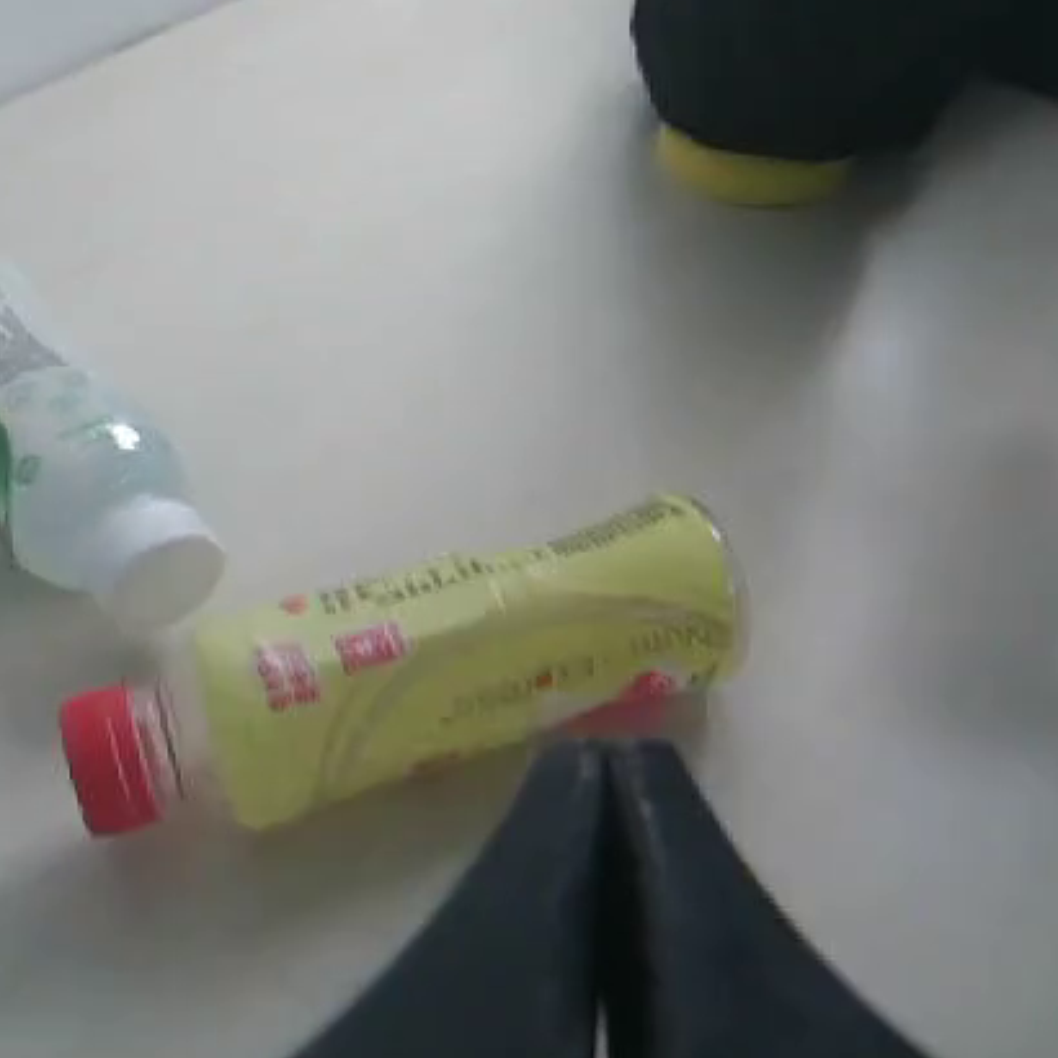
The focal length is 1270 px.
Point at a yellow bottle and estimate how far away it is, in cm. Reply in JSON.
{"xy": [455, 659], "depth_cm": 36.4}
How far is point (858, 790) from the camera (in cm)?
40.1
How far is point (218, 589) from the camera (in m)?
0.444
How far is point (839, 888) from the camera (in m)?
0.377
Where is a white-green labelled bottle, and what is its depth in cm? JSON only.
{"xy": [29, 434], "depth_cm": 41.0}
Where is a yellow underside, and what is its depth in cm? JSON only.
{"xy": [754, 176], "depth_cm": 62.6}
